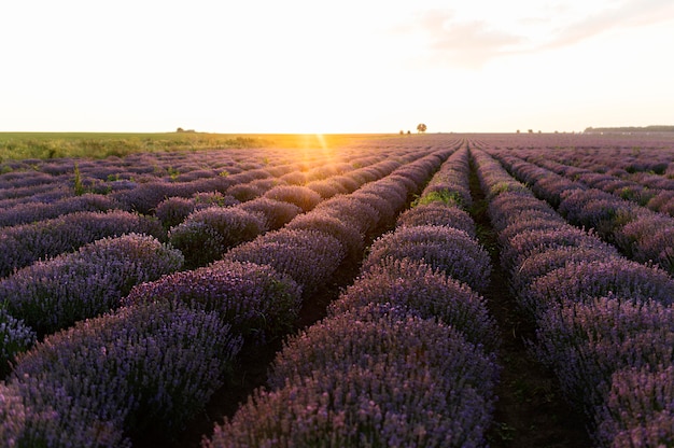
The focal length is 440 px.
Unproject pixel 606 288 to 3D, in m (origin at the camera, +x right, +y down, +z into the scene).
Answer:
(2.10, 0.50, 3.43)

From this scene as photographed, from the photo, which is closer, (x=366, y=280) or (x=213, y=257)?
(x=366, y=280)

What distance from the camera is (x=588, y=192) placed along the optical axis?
30.1ft

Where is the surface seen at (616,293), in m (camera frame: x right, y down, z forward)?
(2.10, 0.52, 3.31)

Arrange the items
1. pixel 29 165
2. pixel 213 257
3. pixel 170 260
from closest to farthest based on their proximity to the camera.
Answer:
pixel 170 260, pixel 213 257, pixel 29 165

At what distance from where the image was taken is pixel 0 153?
76.0ft

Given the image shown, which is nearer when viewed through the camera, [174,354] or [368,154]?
[174,354]

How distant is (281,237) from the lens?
17.3 ft

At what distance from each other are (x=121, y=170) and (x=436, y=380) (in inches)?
636

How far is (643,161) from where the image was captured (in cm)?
1870

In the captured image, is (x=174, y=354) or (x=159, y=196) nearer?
(x=174, y=354)

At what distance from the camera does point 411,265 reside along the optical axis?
3.85 m

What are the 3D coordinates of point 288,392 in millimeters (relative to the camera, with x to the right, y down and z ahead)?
(-223, 767, 2004)

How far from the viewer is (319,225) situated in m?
6.12

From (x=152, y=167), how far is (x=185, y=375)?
1578cm

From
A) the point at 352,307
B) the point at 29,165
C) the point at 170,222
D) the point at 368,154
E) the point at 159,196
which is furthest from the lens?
the point at 368,154

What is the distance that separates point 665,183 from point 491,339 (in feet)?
37.0

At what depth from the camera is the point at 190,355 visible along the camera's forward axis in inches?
101

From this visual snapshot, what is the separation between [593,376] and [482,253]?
2.44 metres

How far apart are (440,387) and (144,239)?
3.94 meters

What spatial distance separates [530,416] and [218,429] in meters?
2.16

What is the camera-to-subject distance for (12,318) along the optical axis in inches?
121

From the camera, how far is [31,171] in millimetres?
14750
